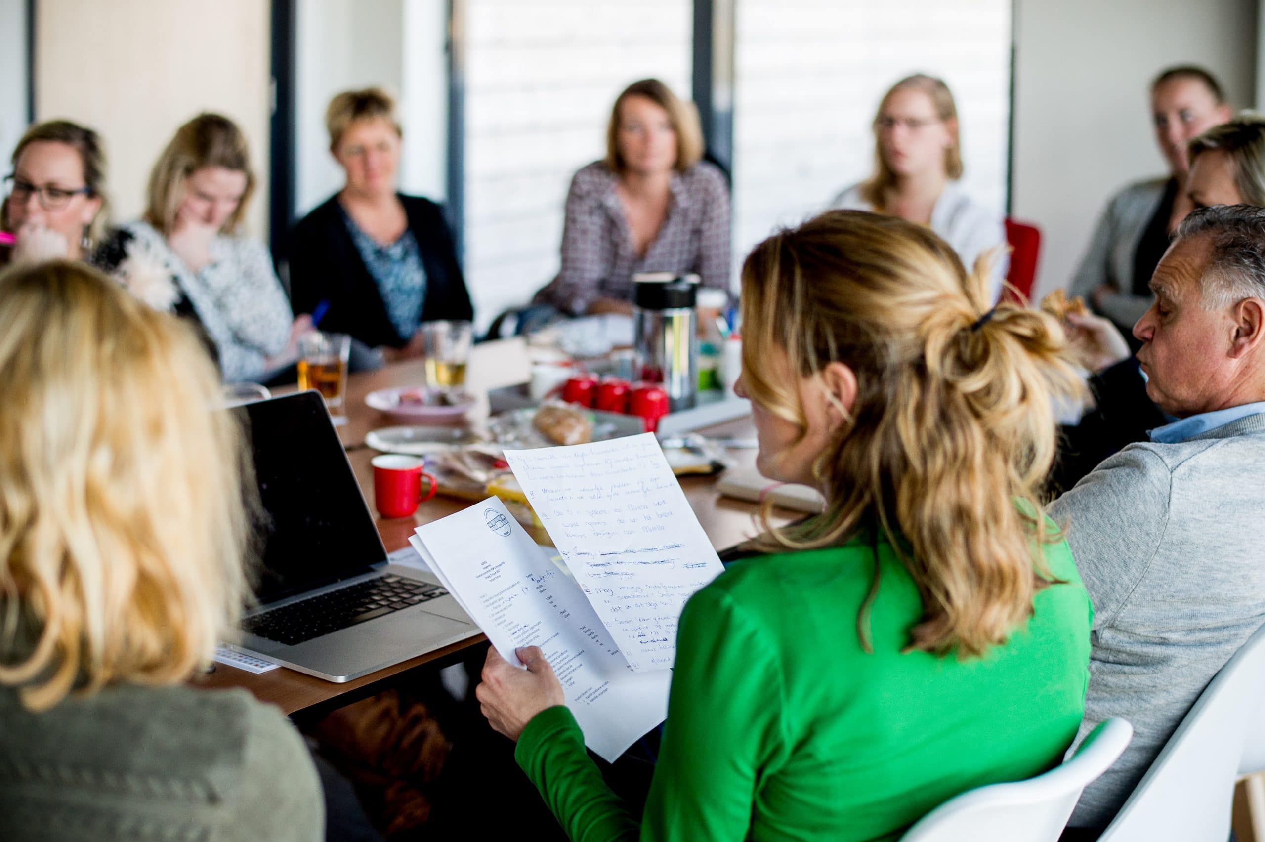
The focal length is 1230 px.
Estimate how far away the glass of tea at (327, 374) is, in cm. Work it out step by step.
Edge pixels: (327, 332), (328, 408)
Physical span across the line of sight ≈ 15.2 cm
Apparent span = √((328 − 327)² + (408 − 332)²) = 76 px
Distance = focal length × physical span ÷ apparent span = 1230 × 15.2 ÷ 76 = 246.0 cm
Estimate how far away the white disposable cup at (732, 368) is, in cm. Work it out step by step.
Edge pixels: (730, 334), (729, 394)
Physical span across the line of sight ≈ 13.2 cm
Apparent span = √((730 − 729)² + (394 − 334)²) = 60 px
Distance = focal length × physical span ÷ apparent span = 1230 × 13.2 ÷ 60 = 270.6 cm
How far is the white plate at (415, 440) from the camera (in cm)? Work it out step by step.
Edge pixels: (365, 440), (478, 440)
Physical span across the line of sight ≈ 21.4 cm
Apparent span = 478 − 365 = 113 px
Distance = focal length × physical span ÷ apparent span = 1230 × 21.4 ÷ 113 = 232.9 cm
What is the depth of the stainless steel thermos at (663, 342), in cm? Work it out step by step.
Edge pixels: (671, 273), (671, 411)
Physical span across the line of sight ≈ 29.3 cm
Apparent span = 411 − 273 = 138 px
Distance = focal length × physical span ÷ apparent span = 1230 × 29.3 ÷ 138 = 261.2 cm
